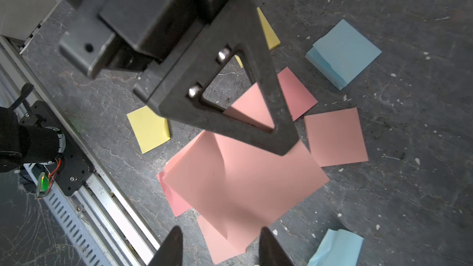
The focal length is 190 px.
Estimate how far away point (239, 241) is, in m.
0.136
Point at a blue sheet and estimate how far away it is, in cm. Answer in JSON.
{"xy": [331, 264], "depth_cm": 26.8}
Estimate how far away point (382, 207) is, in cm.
27.2
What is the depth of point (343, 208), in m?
0.281
